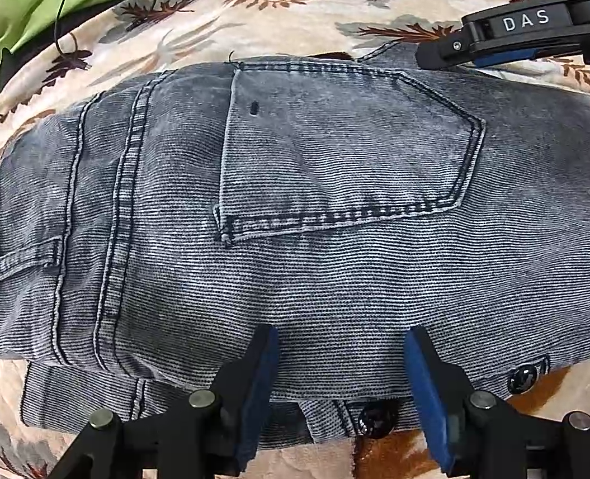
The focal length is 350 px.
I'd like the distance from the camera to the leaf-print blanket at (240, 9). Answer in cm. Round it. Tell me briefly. Estimated at 35 cm.
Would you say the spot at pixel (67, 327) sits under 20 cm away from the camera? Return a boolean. true
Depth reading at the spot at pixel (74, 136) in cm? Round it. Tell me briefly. The spot at pixel (74, 136) sits about 14 cm away.
